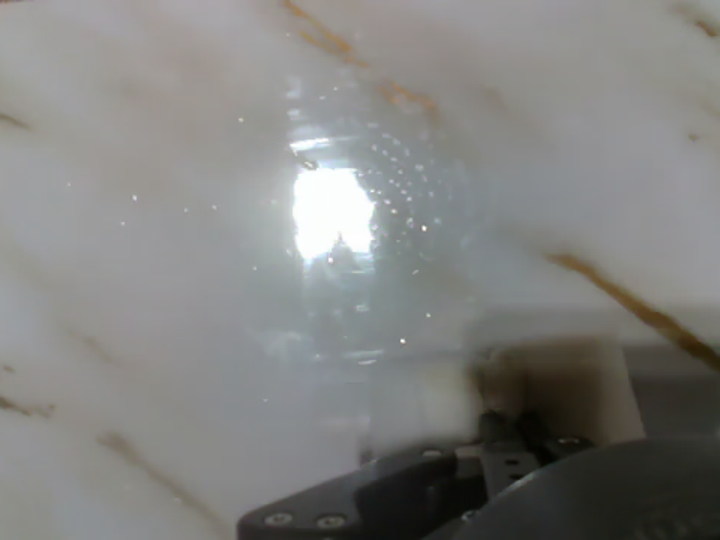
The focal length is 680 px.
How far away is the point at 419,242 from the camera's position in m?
0.25

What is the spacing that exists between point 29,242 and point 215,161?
0.08 m

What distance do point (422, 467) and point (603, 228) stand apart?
15.1cm

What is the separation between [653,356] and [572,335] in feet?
0.10

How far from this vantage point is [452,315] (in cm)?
24.7

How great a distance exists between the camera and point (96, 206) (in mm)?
259

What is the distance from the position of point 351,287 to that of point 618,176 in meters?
0.11

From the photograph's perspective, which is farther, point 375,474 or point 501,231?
point 501,231

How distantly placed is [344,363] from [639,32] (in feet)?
0.53

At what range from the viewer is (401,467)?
0.12 meters

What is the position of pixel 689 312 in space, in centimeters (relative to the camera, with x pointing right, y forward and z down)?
(11.9, 24.0, 1.5)

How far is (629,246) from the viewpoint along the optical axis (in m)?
0.24

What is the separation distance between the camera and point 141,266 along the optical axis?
0.26 metres

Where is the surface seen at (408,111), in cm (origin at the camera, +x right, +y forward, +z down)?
(1.8, 25.0, -5.8)

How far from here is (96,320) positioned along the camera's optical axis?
0.26 metres

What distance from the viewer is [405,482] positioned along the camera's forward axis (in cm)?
12.1

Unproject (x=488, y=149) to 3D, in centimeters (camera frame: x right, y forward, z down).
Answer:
(4.7, 24.7, -4.4)

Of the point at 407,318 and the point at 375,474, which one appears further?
the point at 407,318

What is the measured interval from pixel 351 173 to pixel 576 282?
0.09 m

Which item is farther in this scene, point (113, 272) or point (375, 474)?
point (113, 272)

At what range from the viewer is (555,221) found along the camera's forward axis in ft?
0.80
